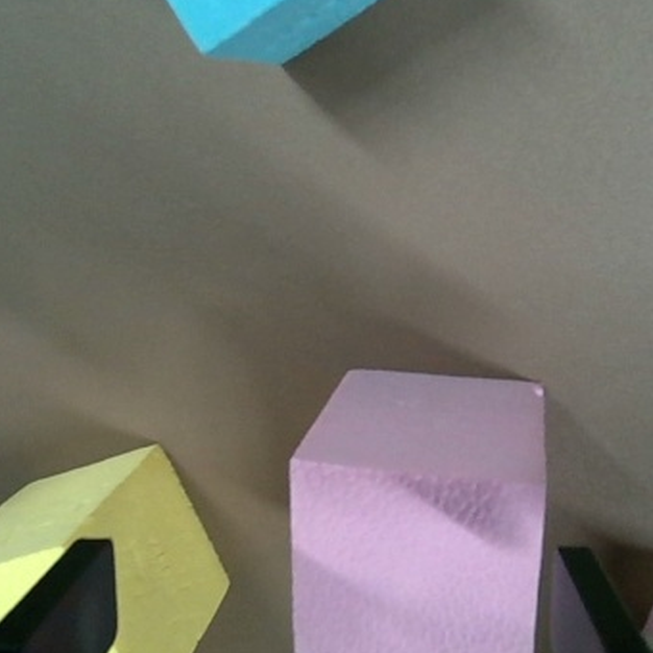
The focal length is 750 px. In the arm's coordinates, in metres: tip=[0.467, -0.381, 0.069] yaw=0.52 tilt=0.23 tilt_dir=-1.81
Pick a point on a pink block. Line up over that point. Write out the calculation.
Pink block: at (417, 471)
Where the gripper would land: (347, 551)
Offset right in the image ~ 0.017 m
Offset up in the image ~ 0.021 m
Image right, in the arm's axes = (cos(yaw), sin(yaw)) = (cos(0.52), sin(0.52)) = (0.868, 0.497)
Image up, in the arm's axes = (-sin(yaw), cos(yaw)) = (-0.497, 0.868)
Move = offset right * image right + offset up * image up = 0.017 * (0.868, 0.497) + 0.021 * (-0.497, 0.868) = (0.004, 0.027) m
New position = tip + move = (0.467, -0.381) + (0.004, 0.027) = (0.471, -0.354) m
Length of the move = sqrt(0.004**2 + 0.027**2) = 0.027 m
Already lined up (within 0.02 m)? 0.027 >= 0.02, so no
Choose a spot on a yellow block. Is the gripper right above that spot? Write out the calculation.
Yellow block: at (127, 500)
Where the gripper would land: (347, 551)
Offset right in the image ~ -0.076 m
Offset up in the image ~ -0.013 m (as if seen from straight overhead; perspective puts the point's pixel above the landing spot)
Image right, in the arm's axes = (cos(yaw), sin(yaw)) = (cos(0.52), sin(0.52)) = (0.868, 0.497)
Image up, in the arm's axes = (-sin(yaw), cos(yaw)) = (-0.497, 0.868)
Move = offset right * image right + offset up * image up = -0.076 * (0.868, 0.497) + (-0.013) * (-0.497, 0.868) = (-0.060, -0.049) m
New position = tip + move = (0.467, -0.381) + (-0.060, -0.049) = (0.407, -0.430) m
Length of the move = sqrt((-0.060)**2 + (-0.049)**2) = 0.077 m
Lined up (within 0.02 m)? 0.077 >= 0.02, so no
